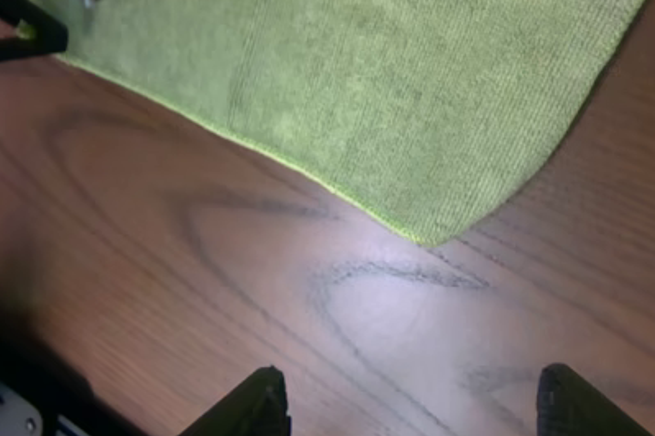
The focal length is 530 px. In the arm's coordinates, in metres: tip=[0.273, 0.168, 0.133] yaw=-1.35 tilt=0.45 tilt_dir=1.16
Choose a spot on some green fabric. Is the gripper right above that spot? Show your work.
Green fabric: at (383, 48)
Spot straight below the gripper: (532, 241)
Offset right in the picture ≈ -0.068 m
Offset up in the picture ≈ 0.084 m
Picture right, in the arm's axes = (cos(yaw), sin(yaw)) = (cos(-1.35), sin(-1.35)) = (0.219, -0.976)
Picture up, in the arm's axes = (-sin(yaw), cos(yaw)) = (0.976, 0.219)
Move = offset right × picture right + offset up × picture up = -0.068 × (0.219, -0.976) + 0.084 × (0.976, 0.219) = (0.067, 0.085) m
New position = tip + move = (0.273, 0.168) + (0.067, 0.085) = (0.340, 0.253) m
Distance to move = √(0.067² + 0.085²) = 0.108 m
Lined up (within 0.02 m)? 0.108 ≥ 0.02, so no
